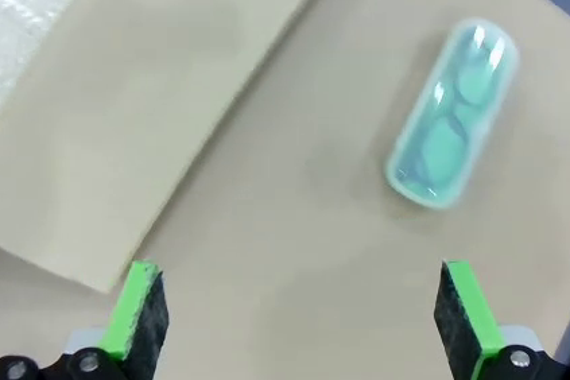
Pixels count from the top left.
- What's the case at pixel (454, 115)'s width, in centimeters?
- About 6.3 cm.
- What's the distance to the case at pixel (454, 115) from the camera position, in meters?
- About 0.376 m.
